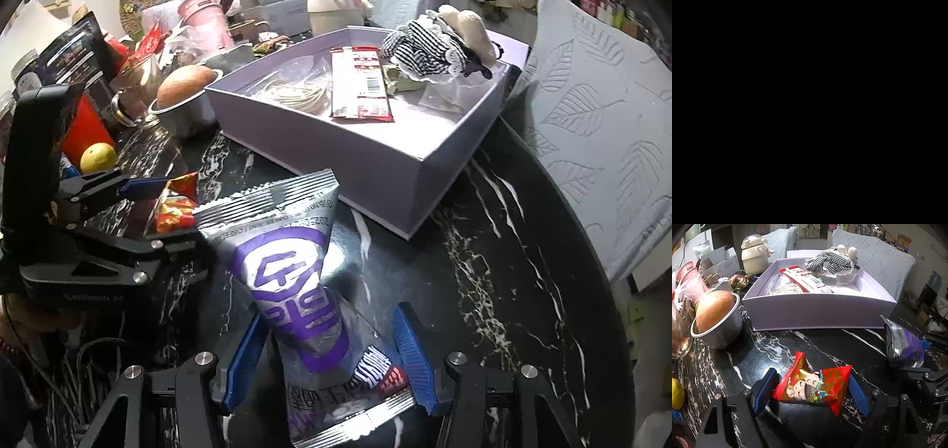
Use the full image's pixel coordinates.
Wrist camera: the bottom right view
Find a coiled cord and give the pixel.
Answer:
(786, 289)

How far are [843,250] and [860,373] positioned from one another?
0.827 ft

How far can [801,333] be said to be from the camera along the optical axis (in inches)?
6.20

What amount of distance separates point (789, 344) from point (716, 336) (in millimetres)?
102

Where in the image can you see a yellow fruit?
[674,393]

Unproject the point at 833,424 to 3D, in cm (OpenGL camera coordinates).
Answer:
(2.4, -9.1, -8.4)

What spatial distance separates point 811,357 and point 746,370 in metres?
0.09

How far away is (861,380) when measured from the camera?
0.09 meters

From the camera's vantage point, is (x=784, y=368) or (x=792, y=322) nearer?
(x=784, y=368)

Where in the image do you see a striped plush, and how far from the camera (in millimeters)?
[829, 264], 204 millimeters

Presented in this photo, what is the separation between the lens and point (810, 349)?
0.14 meters

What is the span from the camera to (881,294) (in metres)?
0.16

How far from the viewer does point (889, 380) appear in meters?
0.11

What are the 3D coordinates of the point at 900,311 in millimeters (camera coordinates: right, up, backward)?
(243, 70, -215)

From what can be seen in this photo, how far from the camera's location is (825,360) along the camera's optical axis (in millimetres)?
132

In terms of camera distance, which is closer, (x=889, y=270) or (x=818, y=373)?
(x=818, y=373)

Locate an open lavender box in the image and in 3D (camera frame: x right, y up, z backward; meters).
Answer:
(818,310), at (0.011, 0.032, -0.137)

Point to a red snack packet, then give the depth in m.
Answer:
[814,384], 0.084 m

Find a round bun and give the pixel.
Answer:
(715, 315)

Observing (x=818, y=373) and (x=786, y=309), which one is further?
(x=786, y=309)

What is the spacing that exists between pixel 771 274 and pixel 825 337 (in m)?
0.20

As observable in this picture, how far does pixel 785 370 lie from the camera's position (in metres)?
0.12

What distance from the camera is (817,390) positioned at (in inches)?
3.22
